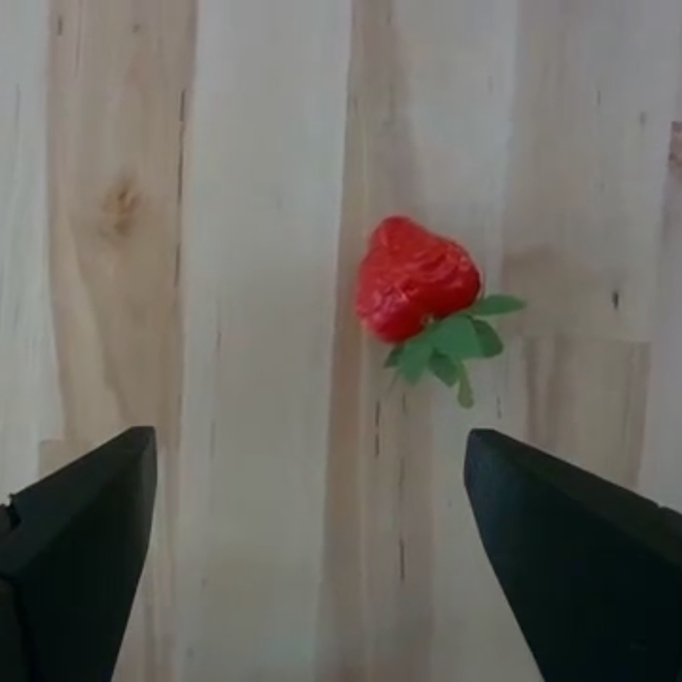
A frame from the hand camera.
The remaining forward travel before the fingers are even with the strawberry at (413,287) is 5.3 centimetres.
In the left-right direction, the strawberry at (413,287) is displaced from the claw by 2.9 centimetres right.
